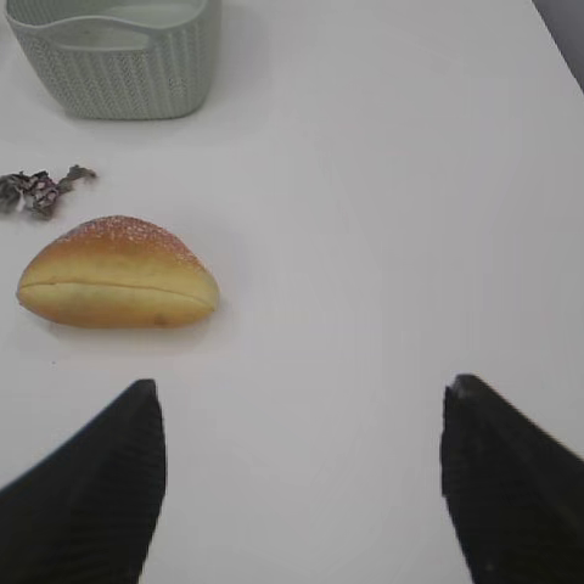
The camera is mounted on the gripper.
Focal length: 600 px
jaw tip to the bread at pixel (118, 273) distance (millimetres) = 246
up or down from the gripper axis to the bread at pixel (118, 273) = down
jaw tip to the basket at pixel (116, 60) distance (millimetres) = 392
